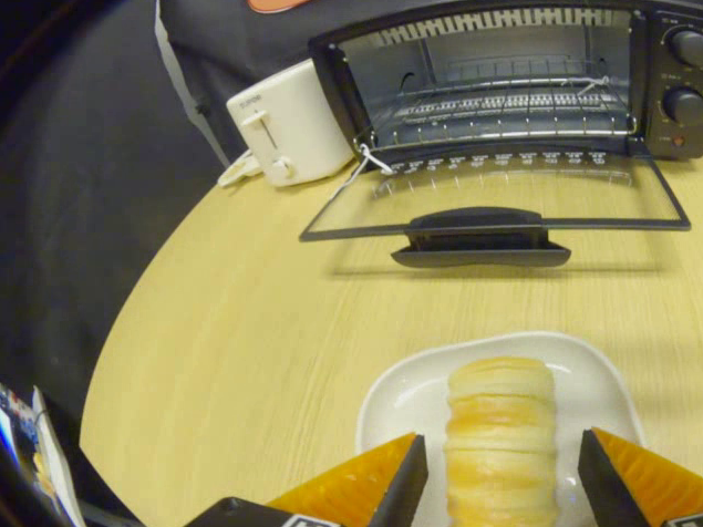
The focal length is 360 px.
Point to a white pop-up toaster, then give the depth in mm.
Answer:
(288, 123), 362 mm

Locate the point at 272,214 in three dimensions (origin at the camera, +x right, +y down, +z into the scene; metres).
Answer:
(-0.104, -0.070, 0.442)

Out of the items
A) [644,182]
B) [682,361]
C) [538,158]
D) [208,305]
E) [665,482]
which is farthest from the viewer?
[208,305]

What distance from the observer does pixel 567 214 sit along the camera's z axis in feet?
0.771

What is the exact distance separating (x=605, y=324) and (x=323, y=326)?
0.193 meters

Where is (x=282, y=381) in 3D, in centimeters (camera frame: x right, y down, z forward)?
(-5.6, 9.3, 24.5)

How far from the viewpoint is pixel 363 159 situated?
13.92 inches

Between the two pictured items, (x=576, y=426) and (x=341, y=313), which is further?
(x=341, y=313)

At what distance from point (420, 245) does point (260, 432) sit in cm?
18.7

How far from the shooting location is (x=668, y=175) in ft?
0.700

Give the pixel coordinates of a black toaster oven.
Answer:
(521,79)

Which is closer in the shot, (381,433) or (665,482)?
(665,482)

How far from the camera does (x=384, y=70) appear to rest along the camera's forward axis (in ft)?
1.098

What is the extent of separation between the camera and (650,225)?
0.463ft

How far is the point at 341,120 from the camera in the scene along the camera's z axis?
326mm

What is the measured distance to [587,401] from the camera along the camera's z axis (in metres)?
0.137

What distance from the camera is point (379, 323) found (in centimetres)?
24.0

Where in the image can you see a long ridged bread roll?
(500, 455)

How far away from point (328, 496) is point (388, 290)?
0.182 meters

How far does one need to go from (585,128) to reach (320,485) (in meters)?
0.342

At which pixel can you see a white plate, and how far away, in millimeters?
[602,400], 133 millimeters
